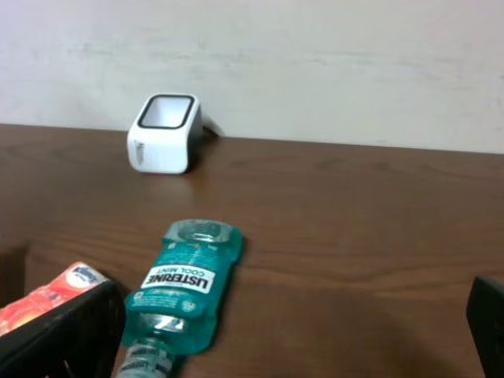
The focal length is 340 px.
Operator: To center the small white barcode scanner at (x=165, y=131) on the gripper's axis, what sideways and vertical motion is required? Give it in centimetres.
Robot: It's 17.7 centimeters left and 5.6 centimeters down in the gripper's frame.
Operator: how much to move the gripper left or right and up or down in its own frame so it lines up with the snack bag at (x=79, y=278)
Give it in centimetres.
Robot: To center the snack bag at (x=79, y=278) on the tool axis, the gripper moves 17.5 centimeters left and 11.4 centimeters down.
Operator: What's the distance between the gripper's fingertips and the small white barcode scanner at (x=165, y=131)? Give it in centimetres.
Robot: Looks like 43.4 centimeters.
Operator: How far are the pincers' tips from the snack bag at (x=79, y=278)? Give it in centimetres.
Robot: I'd put it at 25.7 centimeters.
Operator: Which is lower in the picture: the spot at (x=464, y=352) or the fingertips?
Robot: The spot at (x=464, y=352) is lower in the picture.
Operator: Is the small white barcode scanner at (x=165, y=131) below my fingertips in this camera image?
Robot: No.
